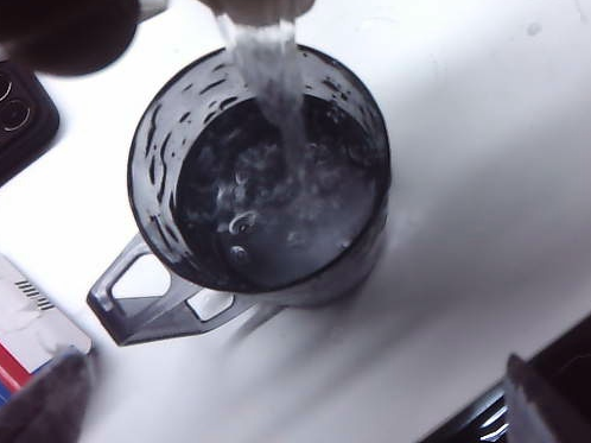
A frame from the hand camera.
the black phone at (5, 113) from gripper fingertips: 23.6 centimeters
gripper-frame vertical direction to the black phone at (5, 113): down
